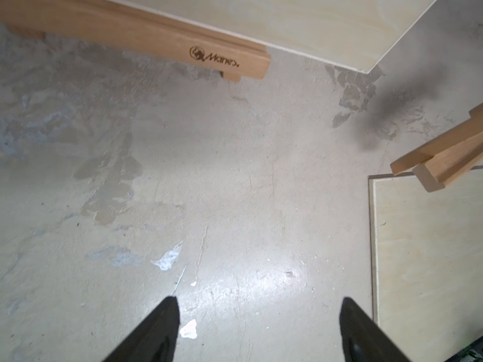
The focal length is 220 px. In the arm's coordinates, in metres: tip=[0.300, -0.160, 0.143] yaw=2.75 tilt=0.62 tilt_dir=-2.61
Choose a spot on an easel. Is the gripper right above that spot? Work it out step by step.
Easel: at (101, 21)
Going straight down, the gripper lands at: (209, 243)
Gap right in the picture: about -0.076 m
Gap up in the picture: about 0.146 m
Picture right, in the arm's axes = (cos(yaw), sin(yaw)) = (cos(2.75), sin(2.75)) = (-0.924, 0.382)
Picture up, in the arm's axes = (-sin(yaw), cos(yaw)) = (-0.382, -0.924)
Move = gap right * picture right + gap up * picture up = -0.076 * (-0.924, 0.382) + 0.146 * (-0.382, -0.924) = (0.014, -0.164) m
Target = tip + move = (0.300, -0.160) + (0.014, -0.164) = (0.314, -0.324) m
Distance to move = sqrt(0.014^2 + (-0.164)^2) = 0.165 m
Lined up (within 0.02 m)? 0.165 >= 0.02, so no
